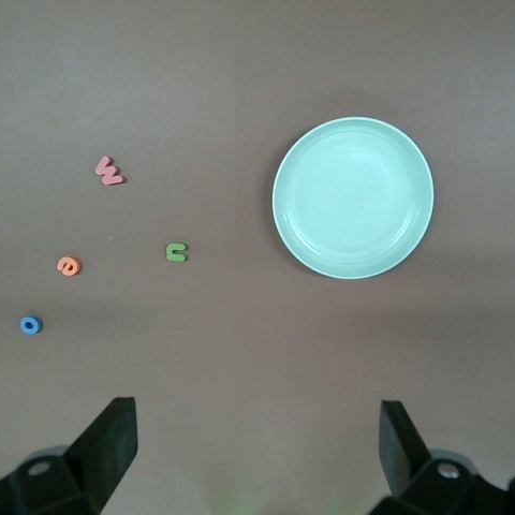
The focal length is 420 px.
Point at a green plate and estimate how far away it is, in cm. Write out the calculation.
Position in the image: (352, 196)
Edge pixels: (295, 256), (411, 139)
Size in pixels = sqrt((411 - 295)^2 + (256 - 139)^2) = 165 px
Actual size: about 19.9 cm
Depth = focal length * actual size / size in pixels = 420 * 19.9 / 165 = 50.7 cm
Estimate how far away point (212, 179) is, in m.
0.527
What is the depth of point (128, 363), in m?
0.585
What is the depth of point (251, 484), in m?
0.631
